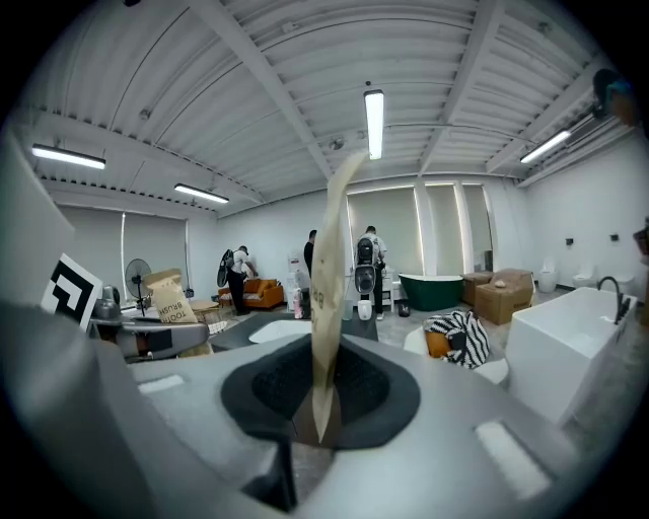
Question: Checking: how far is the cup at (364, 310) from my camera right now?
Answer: 0.78 m

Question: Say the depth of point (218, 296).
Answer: 3.80 m

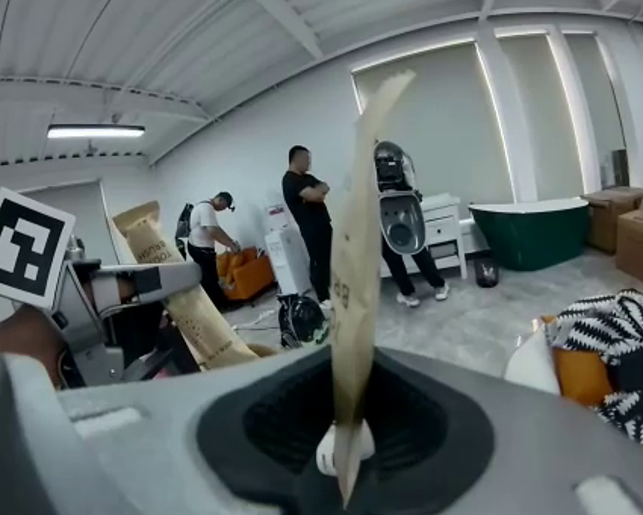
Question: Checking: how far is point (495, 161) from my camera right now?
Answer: 2.05 m

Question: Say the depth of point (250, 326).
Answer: 2.46 m

